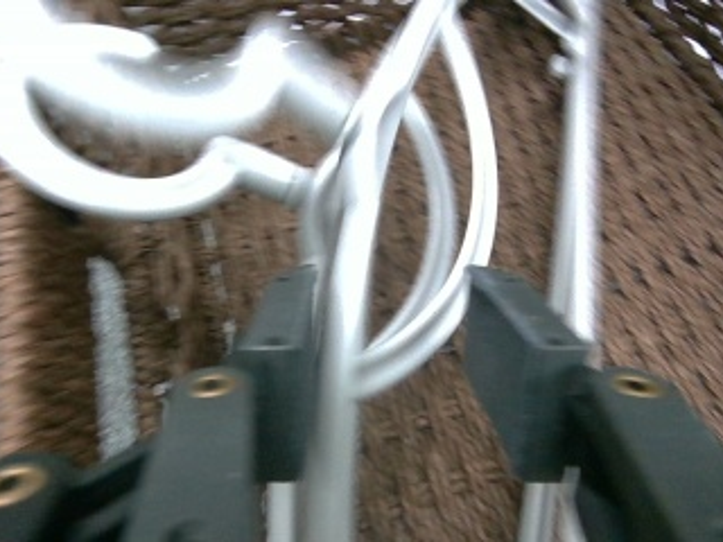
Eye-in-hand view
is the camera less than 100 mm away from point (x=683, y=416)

yep

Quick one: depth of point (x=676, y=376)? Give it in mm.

about 183 mm

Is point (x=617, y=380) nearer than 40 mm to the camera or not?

nope

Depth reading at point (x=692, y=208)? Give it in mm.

about 209 mm

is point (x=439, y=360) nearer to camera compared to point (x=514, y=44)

yep

